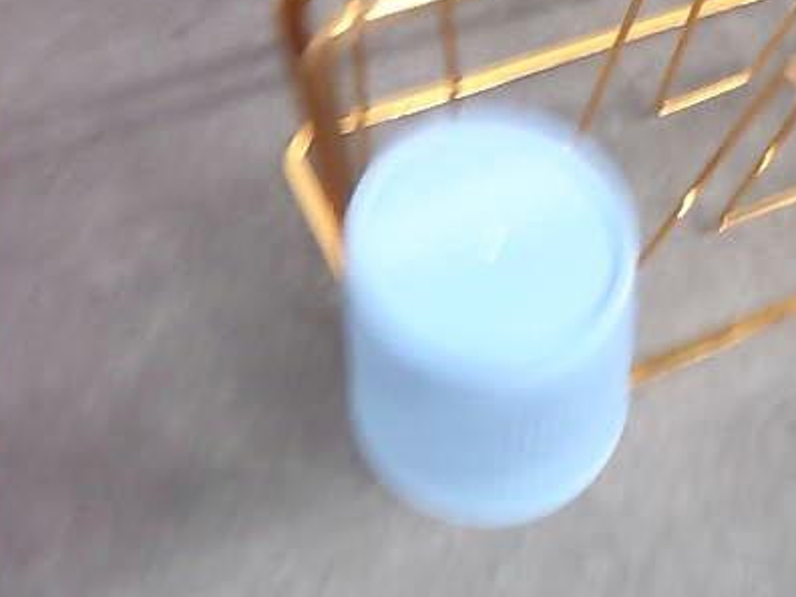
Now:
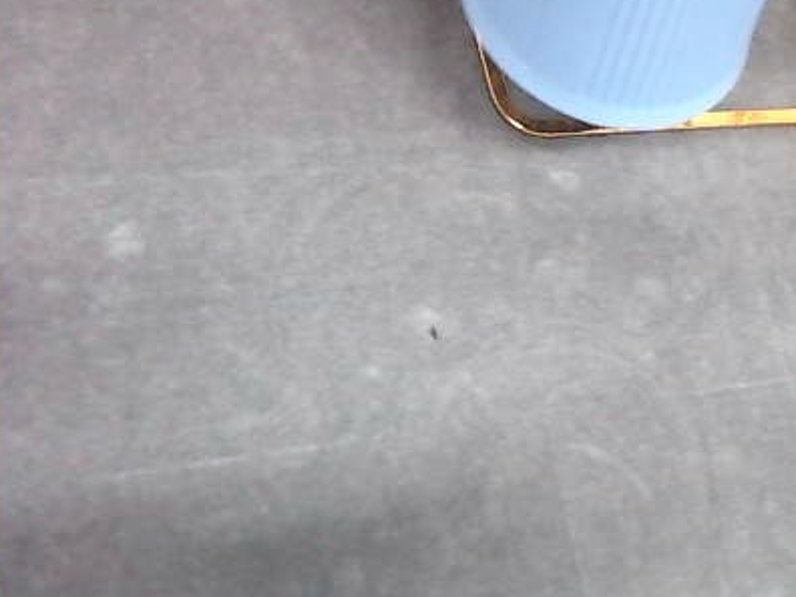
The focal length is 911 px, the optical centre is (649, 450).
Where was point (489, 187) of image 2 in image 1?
[441, 524]
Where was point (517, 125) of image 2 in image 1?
hidden
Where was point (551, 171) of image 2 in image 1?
hidden
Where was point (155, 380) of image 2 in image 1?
out of view
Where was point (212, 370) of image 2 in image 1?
out of view
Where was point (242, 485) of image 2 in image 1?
out of view
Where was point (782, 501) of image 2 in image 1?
out of view
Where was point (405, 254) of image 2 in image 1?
out of view
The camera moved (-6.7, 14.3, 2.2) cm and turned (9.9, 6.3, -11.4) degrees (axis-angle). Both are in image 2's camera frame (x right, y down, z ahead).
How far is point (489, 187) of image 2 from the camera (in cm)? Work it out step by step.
Match in image 1: (441, 524)
Lens distortion: small
Without the rotation = (441, 524) rotated by (-9.9, -6.3, 11.4) degrees = (298, 634)
Parallax in y = 634 - 187 = 447 px
Pixels from centre = 634 - 450 = 184 px
Depth = (focal length * move down - pixels from centre * move ahead) / parallax = (911 * 14.3 - 184 * 2.2) / 447 = (13027.3 - 404.8) / 447 = 12622.5 / 447 = 28.2 cm
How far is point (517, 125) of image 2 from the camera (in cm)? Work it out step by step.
Match in image 1: hidden, so can't triangulate
Depth by eye ~ 29.1 cm
